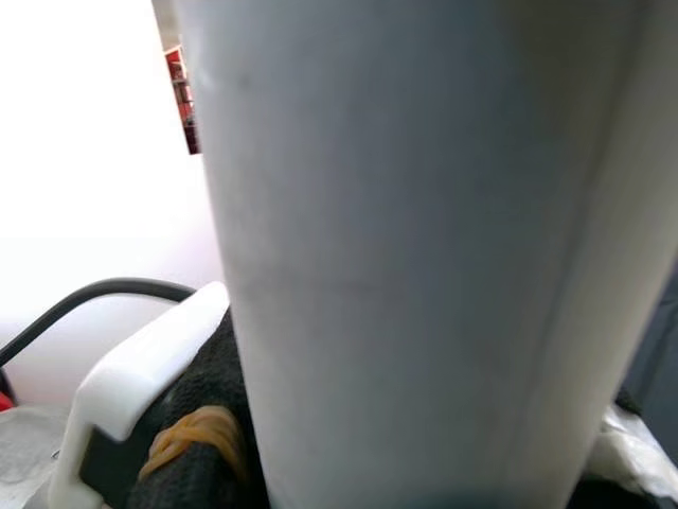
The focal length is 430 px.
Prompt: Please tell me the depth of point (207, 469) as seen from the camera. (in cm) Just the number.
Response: 6.1

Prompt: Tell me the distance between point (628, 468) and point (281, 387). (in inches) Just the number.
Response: 2.1

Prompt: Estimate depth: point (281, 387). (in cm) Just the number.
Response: 6.1

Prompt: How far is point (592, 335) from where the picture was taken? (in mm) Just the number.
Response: 53

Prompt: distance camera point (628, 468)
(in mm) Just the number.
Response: 63

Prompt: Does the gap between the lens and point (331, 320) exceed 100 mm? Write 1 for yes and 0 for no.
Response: 0

